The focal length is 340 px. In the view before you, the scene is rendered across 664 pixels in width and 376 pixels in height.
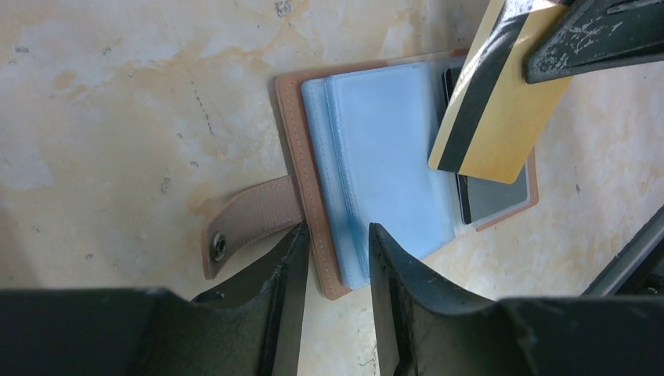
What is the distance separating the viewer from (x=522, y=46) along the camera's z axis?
15.2cm

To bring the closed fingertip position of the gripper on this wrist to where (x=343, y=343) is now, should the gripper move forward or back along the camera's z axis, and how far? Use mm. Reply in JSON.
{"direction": "forward", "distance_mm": 21}

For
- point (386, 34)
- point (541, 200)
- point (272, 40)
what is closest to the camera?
point (272, 40)

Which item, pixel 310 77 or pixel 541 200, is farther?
pixel 541 200

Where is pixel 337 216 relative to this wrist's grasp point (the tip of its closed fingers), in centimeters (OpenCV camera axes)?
(0.0, -0.7, 0.2)

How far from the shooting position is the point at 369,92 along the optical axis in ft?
0.485

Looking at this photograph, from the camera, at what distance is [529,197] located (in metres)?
0.222

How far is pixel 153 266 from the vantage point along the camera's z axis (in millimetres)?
127

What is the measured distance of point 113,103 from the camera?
0.117m

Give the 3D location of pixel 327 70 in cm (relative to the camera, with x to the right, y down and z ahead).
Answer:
(-0.4, -5.3, 15.2)

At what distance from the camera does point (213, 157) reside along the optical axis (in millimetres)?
133

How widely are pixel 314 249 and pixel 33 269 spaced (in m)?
0.100

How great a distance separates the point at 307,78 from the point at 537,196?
0.591 feet

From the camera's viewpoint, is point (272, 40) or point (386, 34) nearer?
point (272, 40)

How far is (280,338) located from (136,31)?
0.114 metres

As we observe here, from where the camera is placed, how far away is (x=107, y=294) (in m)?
0.034

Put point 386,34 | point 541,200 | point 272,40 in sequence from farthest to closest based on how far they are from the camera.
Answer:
point 541,200, point 386,34, point 272,40

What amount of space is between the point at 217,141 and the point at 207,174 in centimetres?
1.4

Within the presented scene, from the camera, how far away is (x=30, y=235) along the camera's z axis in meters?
0.110

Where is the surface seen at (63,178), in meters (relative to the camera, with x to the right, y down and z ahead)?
(-0.092, -0.003, 0.112)

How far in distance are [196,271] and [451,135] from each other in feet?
0.436

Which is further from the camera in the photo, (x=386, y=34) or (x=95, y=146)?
(x=386, y=34)

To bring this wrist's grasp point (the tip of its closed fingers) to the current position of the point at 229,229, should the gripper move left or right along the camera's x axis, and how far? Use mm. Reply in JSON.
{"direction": "left", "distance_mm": 44}

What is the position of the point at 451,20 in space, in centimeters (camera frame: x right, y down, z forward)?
(6.2, -9.1, 18.2)

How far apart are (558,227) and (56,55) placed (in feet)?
0.978

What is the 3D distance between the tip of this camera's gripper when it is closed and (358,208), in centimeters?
1.4

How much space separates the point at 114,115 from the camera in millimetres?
117
